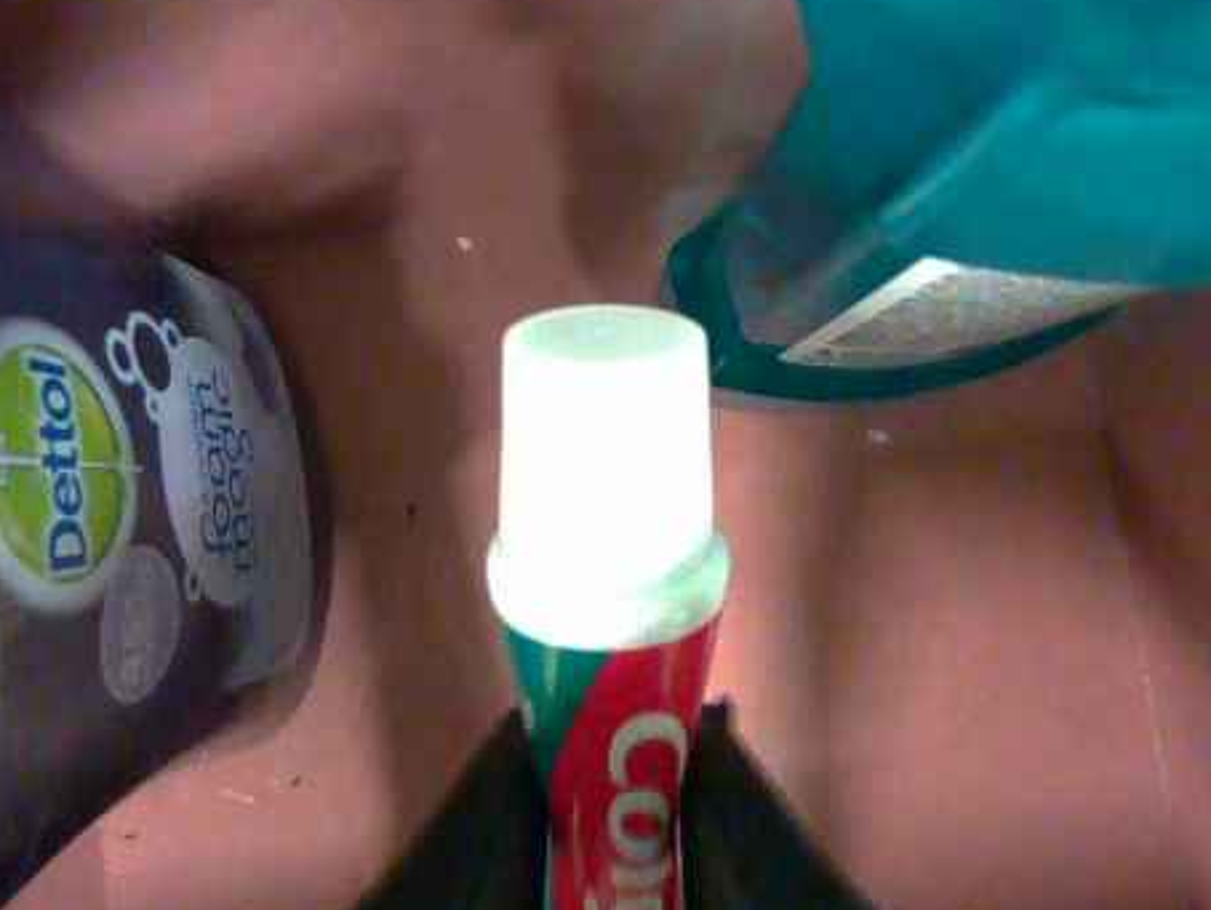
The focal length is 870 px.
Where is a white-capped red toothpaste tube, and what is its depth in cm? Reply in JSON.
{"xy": [606, 564], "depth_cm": 6.8}
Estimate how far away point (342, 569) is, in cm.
15.4
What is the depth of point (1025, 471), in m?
0.16
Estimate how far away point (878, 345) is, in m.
0.10
